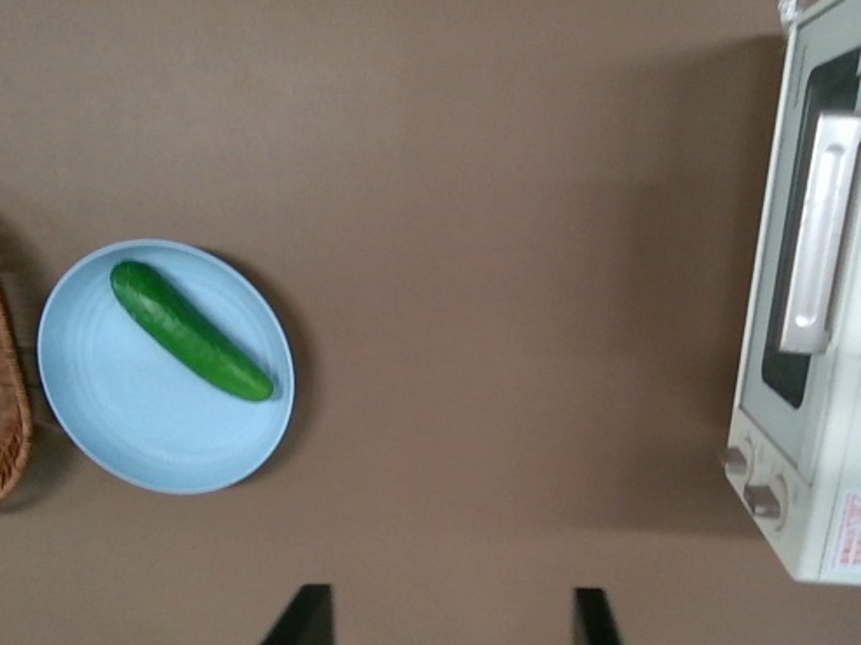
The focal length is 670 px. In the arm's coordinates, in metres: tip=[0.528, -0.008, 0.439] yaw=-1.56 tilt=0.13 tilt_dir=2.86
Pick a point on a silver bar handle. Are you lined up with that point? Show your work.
Silver bar handle: pixel (804, 332)
Where the gripper would land: (513, 311)
Gap right in the image ≈ 0.175 m
Gap up in the image ≈ 0.014 m, ignoring height (the point only appears below the landing spot because of the viewpoint)
Image right, in the arm's axes = (cos(yaw), sin(yaw)) = (cos(-1.56), sin(-1.56)) = (0.011, -1.000)
Image up, in the arm's axes = (-sin(yaw), cos(yaw)) = (1.000, 0.011)
Move = gap right × image right + gap up × image up = 0.175 × (0.011, -1.000) + 0.014 × (1.000, 0.011) = (0.016, -0.175) m
Target = tip + move = (0.528, -0.008) + (0.016, -0.175) = (0.544, -0.183) m
Distance to move = √(0.016² + (-0.175)²) = 0.176 m
Lined up (within 0.02 m)? 0.176 ≥ 0.02, so no
